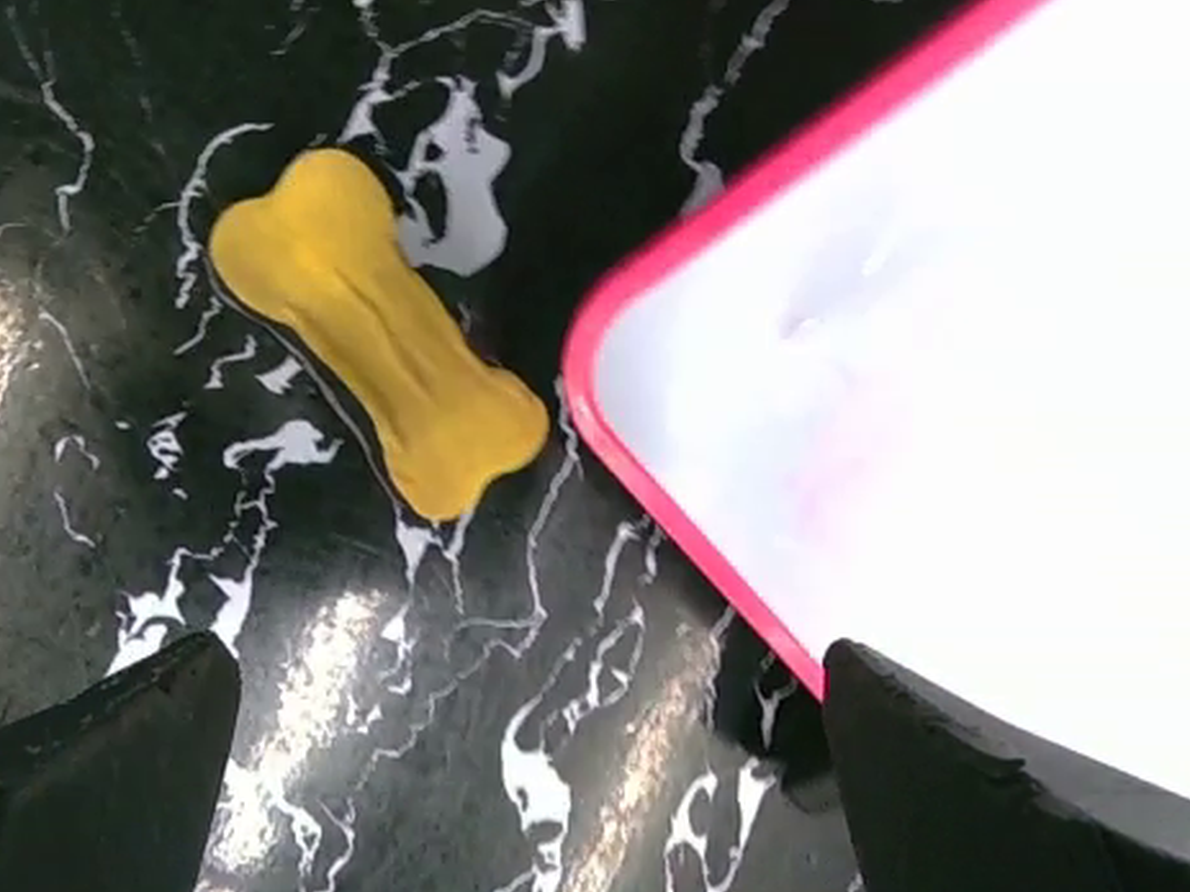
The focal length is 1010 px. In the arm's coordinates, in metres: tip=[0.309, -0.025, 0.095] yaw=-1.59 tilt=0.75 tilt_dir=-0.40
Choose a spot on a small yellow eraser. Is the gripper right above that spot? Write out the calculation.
Small yellow eraser: at (304, 255)
Where the gripper would land: (415, 544)
Offset right in the picture ≈ -0.025 m
Offset up in the picture ≈ 0.061 m
Picture right, in the arm's axes = (cos(yaw), sin(yaw)) = (cos(-1.59), sin(-1.59)) = (-0.019, -1.000)
Picture up, in the arm's axes = (-sin(yaw), cos(yaw)) = (1.000, -0.019)
Move = offset right × picture right + offset up × picture up = -0.025 × (-0.019, -1.000) + 0.061 × (1.000, -0.019) = (0.061, 0.024) m
Goal = tip + move = (0.309, -0.025) + (0.061, 0.024) = (0.370, -0.001) m
Distance to move = √(0.061² + 0.024²) = 0.066 m
Lined up (within 0.02 m)? 0.066 ≥ 0.02, so no
